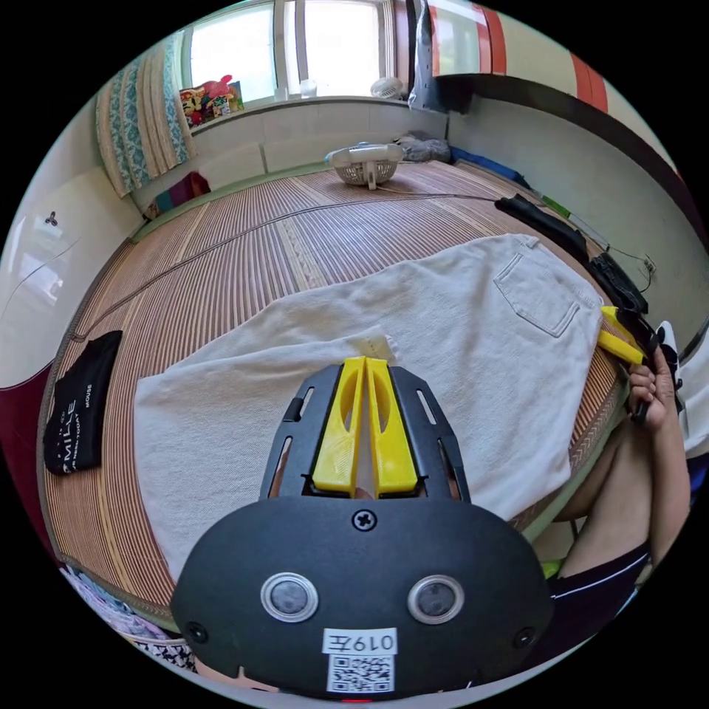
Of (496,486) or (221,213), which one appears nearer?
(496,486)

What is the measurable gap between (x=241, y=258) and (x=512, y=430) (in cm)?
71.1

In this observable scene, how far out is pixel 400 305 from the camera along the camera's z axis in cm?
33.2

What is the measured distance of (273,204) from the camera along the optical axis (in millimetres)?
721

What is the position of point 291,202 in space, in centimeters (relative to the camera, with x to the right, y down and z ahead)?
(-28.4, -65.2, 69.7)

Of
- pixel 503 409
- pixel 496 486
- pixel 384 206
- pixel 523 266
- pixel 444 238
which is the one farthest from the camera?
pixel 384 206

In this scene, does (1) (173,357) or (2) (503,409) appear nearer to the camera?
(2) (503,409)

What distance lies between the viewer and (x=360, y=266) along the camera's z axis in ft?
1.407

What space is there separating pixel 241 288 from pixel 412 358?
0.393 metres

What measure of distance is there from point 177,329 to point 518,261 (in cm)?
86.0

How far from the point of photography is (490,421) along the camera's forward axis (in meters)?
0.247

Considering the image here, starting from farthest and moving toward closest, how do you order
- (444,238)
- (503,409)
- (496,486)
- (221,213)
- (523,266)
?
(221,213) > (444,238) > (523,266) > (503,409) > (496,486)

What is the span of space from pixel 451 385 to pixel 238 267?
0.552 m

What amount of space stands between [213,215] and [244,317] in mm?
996

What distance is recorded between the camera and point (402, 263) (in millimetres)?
374

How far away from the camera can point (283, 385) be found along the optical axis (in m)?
0.237

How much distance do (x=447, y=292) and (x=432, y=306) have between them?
5.0 centimetres

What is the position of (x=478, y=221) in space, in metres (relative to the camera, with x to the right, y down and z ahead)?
(0.442, -0.502, 0.588)

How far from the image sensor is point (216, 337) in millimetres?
341

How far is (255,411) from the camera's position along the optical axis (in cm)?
22.5

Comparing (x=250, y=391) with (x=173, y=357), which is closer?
(x=250, y=391)

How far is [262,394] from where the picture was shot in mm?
232

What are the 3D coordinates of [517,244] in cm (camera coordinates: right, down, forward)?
(47.8, -34.4, 45.7)
